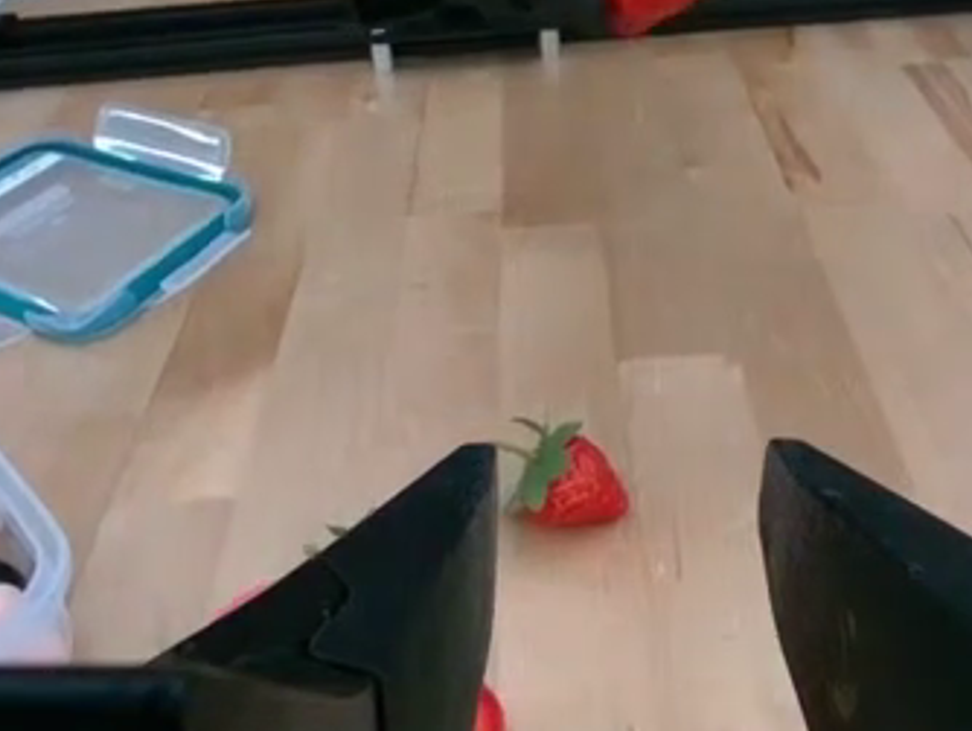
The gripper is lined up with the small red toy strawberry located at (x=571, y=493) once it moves 0cm to the left and 10cm down.
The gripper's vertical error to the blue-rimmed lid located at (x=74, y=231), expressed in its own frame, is 6cm down.
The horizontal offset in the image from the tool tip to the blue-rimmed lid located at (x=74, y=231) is 24cm to the left.
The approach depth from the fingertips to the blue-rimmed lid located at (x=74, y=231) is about 36cm.
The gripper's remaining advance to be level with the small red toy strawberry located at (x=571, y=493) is 17cm.
